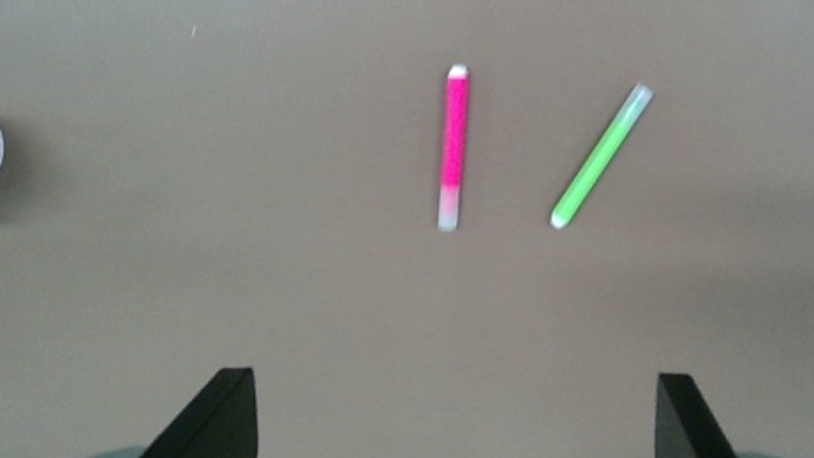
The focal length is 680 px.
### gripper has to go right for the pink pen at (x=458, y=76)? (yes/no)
No

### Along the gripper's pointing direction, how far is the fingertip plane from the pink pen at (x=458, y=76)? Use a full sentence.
To be level with the pink pen at (x=458, y=76), the gripper must still advance 38.6 centimetres.

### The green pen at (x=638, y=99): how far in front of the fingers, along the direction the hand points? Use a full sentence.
The green pen at (x=638, y=99) lies ahead of the gripper tips, along the gripper axis, by 38.7 centimetres.

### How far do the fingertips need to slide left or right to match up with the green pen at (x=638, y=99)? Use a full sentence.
To line the gripper up with the green pen at (x=638, y=99), it needs to move 11.8 centimetres to the right.

